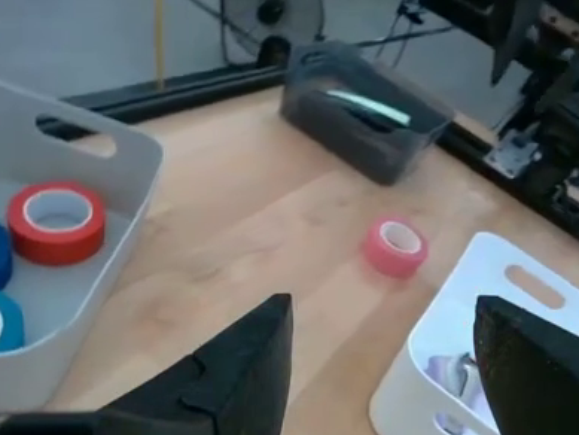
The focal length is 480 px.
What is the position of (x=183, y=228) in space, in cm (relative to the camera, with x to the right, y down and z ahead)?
(-8.8, 1.0, 41.7)

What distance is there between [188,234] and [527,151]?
582 mm

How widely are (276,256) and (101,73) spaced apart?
6.757 ft

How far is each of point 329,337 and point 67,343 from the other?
0.627ft

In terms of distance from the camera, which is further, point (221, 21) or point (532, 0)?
point (221, 21)

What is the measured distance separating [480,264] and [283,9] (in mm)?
2349

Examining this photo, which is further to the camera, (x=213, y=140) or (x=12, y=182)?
(x=213, y=140)

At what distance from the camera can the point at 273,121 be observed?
599 mm

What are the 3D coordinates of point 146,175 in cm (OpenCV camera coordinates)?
(-10.5, -3.1, 36.9)

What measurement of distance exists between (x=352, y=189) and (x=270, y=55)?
11.61 inches

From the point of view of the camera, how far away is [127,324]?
0.333 metres

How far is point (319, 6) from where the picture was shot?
8.189 ft

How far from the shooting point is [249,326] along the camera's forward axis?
8.8 centimetres

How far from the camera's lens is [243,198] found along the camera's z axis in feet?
1.544

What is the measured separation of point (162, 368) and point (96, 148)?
0.228m

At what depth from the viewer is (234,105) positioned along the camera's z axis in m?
0.597

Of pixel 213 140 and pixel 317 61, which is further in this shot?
pixel 317 61

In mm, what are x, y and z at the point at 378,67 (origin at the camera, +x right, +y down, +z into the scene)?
(123, -204, 653)

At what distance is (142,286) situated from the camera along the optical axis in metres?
0.359

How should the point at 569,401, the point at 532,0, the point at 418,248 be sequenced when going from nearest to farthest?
the point at 569,401 → the point at 532,0 → the point at 418,248

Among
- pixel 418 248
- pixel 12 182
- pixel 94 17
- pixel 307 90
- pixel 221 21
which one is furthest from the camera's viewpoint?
pixel 221 21

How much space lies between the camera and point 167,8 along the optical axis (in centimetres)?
297.4

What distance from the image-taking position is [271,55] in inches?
28.55
